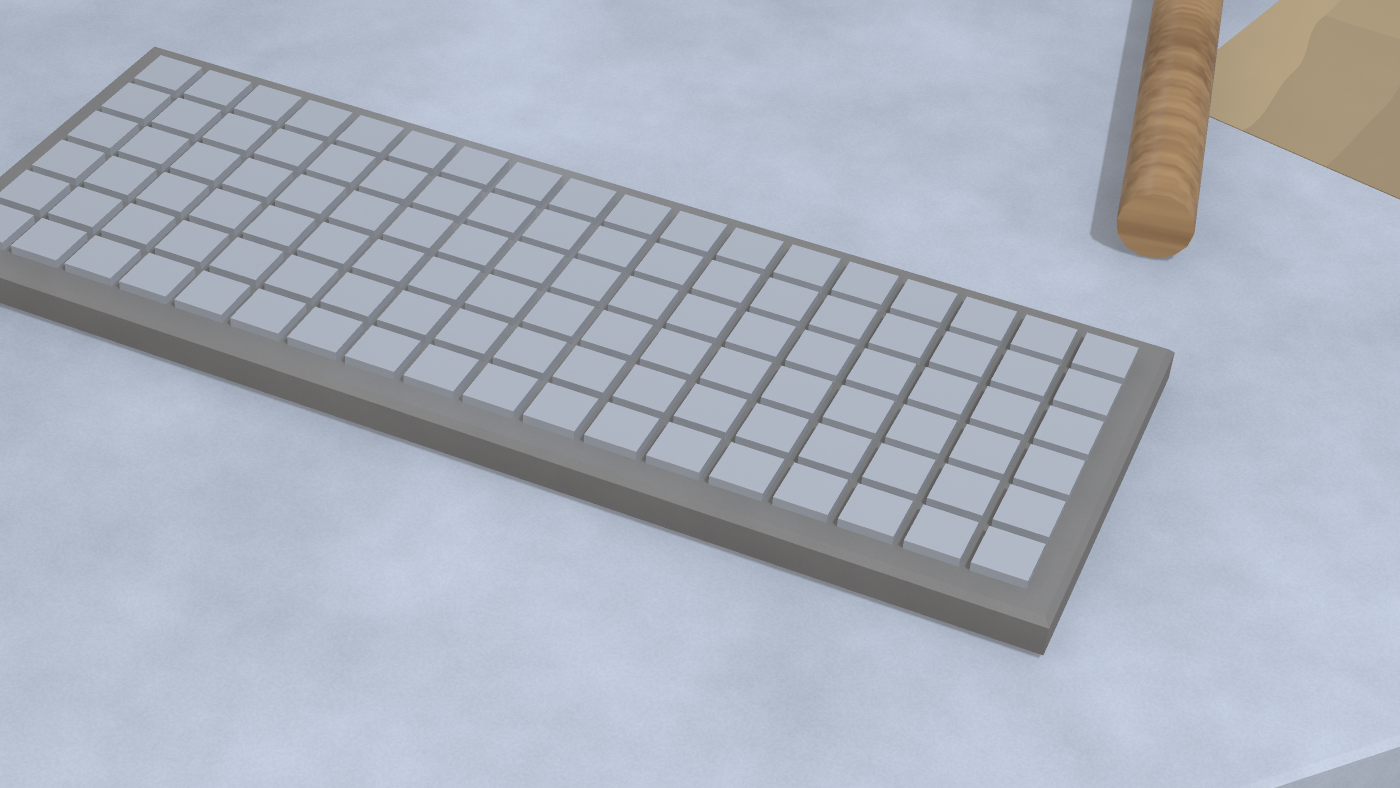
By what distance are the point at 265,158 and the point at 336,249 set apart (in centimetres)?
5.5

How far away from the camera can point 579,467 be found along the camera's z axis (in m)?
0.680

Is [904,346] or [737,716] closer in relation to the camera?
[737,716]

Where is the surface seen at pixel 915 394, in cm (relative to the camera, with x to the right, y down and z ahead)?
(6.2, 0.0, 70.6)

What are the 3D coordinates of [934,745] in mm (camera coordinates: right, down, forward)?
(60, 90, 625)

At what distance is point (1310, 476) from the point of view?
2.345ft

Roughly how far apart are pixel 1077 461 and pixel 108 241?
0.972ft

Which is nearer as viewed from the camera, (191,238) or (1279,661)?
(1279,661)

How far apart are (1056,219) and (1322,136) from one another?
0.115 meters

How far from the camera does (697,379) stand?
27.96 inches

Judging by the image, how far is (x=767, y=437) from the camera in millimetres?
688

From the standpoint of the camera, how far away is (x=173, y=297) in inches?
28.55

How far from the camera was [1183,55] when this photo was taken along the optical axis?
0.843m

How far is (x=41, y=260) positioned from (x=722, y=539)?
0.744 feet

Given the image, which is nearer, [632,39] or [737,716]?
[737,716]

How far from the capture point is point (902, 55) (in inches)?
34.64

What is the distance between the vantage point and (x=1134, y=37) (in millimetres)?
899
